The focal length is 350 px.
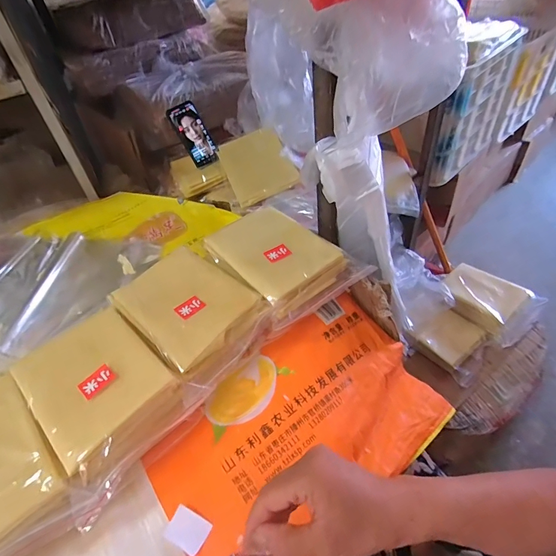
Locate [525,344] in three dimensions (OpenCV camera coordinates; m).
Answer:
(0.688, 0.186, 0.973)

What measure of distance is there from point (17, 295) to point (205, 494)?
0.506m

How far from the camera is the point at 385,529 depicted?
237mm

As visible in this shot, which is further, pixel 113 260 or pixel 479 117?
pixel 479 117

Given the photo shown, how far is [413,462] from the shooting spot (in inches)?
19.46

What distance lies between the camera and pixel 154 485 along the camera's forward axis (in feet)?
1.437

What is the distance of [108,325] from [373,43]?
48.7cm

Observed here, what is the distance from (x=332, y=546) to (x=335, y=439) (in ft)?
0.794

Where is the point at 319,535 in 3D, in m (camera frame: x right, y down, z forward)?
(0.028, 0.174, 0.236)

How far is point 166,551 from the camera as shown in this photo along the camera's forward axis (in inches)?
15.33

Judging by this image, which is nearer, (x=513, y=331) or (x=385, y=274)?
(x=385, y=274)

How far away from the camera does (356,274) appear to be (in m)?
0.579

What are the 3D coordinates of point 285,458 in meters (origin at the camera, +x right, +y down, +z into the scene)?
(0.009, 0.228, 0.442)

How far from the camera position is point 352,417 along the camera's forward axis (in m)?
0.494

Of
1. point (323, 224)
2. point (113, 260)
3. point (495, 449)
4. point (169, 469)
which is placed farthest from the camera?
point (495, 449)

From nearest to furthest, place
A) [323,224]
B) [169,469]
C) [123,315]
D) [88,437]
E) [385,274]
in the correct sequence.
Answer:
[88,437] < [169,469] < [123,315] < [385,274] < [323,224]

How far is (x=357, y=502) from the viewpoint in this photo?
241 millimetres

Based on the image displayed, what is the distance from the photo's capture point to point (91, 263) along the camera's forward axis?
0.723 meters

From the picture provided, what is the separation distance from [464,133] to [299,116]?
0.597 meters

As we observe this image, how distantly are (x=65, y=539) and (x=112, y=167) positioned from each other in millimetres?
922

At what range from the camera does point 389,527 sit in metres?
0.237

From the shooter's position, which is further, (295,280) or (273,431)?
(295,280)

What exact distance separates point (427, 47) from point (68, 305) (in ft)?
2.203
